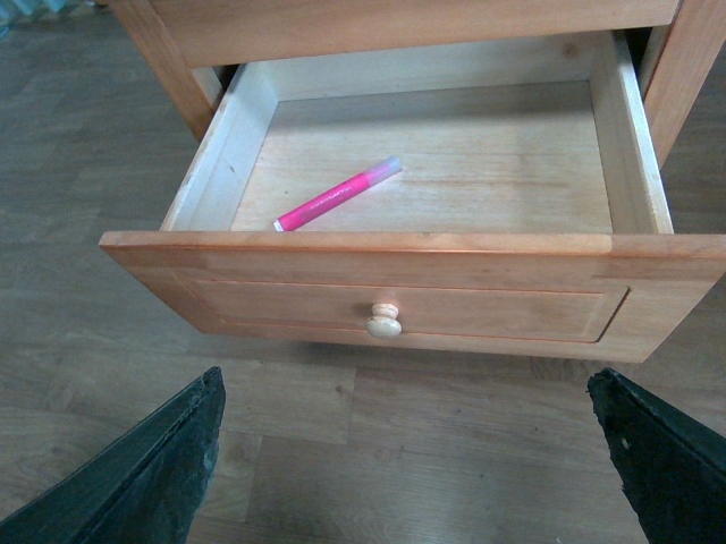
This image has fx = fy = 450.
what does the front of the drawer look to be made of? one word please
wood
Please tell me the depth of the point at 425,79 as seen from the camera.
approximately 471 mm
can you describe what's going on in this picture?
a drawer is pulled open above a grey-brown floor, and a pink marker is lying inside it. two dark gripper fingers poke in from the bottom corners of the view.
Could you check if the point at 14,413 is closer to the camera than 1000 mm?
yes
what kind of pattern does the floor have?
wood-grain planks
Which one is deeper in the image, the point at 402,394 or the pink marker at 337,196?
the point at 402,394
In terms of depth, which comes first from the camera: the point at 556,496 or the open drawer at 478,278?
the open drawer at 478,278
